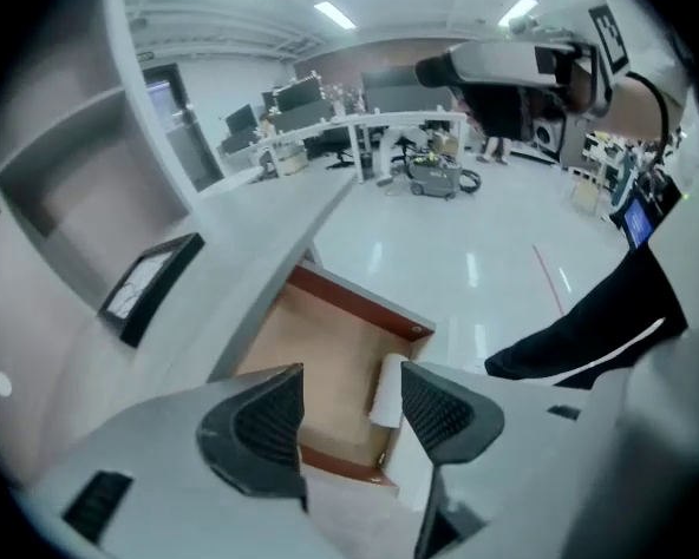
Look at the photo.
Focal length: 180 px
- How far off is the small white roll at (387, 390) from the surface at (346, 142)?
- ~2.815 m
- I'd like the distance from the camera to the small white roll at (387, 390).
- ~0.185 m
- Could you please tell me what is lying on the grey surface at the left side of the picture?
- It is a black picture frame.
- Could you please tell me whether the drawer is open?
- Yes, the drawer is open.
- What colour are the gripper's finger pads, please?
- The gripper's finger pads are black.
